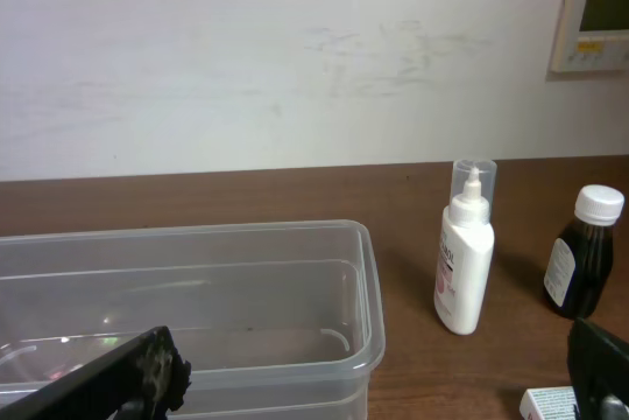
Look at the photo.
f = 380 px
**Question:** Of the two upright gridlines in a rule-of-thirds overlay, which one, right or left, is more distant from the white bottle @ (467, 237)?
[A] left
[B] right
**Answer:** A

**Question:** If my eyes are on the white cap @ (599, 204) and I'm where the camera is, should I glance right or left to spot the white bottle @ (467, 237)?
[A] right
[B] left
**Answer:** B

**Question:** If you covered the half of the photo that doesn't show the white cap @ (599, 204), which half would stay visible, left or right?
[A] right
[B] left
**Answer:** A

